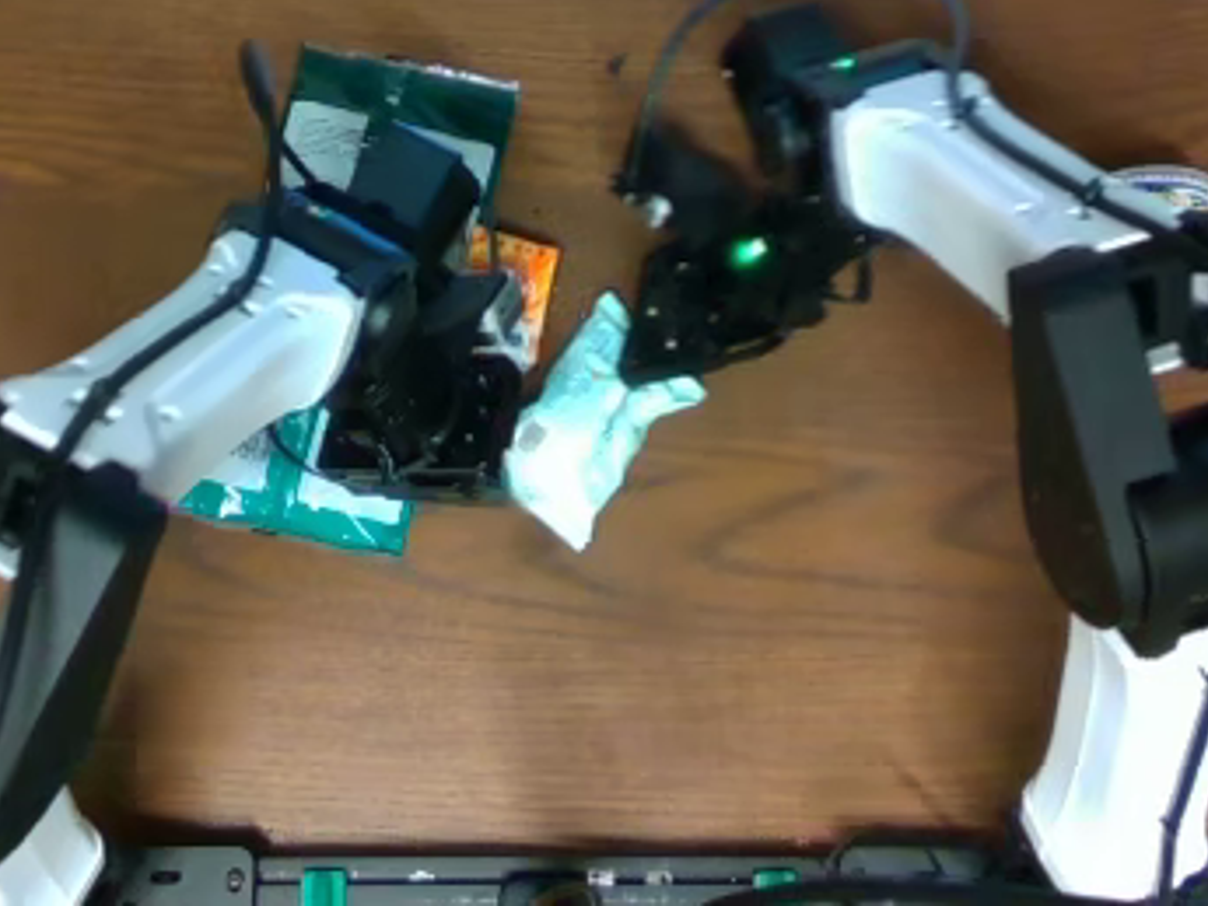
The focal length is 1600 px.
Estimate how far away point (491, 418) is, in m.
0.779
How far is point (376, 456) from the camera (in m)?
0.800
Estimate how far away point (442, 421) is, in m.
0.776
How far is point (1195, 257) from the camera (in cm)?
53.8
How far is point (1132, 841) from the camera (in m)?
0.636
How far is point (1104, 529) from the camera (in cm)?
51.1
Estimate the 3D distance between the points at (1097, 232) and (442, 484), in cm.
36.0
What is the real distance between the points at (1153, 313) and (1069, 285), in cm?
5.2
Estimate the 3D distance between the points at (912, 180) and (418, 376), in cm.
24.6
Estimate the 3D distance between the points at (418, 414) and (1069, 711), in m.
0.311
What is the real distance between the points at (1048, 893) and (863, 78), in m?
0.363
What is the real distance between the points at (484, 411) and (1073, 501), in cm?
31.9
